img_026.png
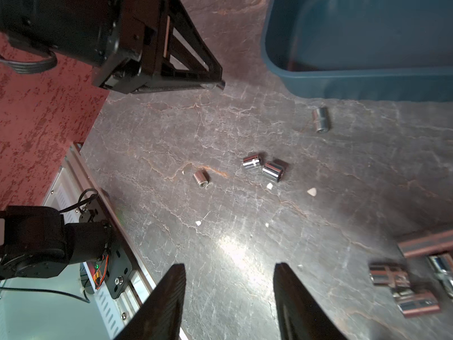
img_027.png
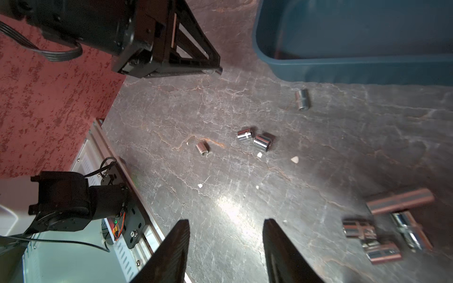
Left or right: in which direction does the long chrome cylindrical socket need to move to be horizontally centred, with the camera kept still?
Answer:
Left.
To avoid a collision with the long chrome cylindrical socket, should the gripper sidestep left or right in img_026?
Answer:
Left.
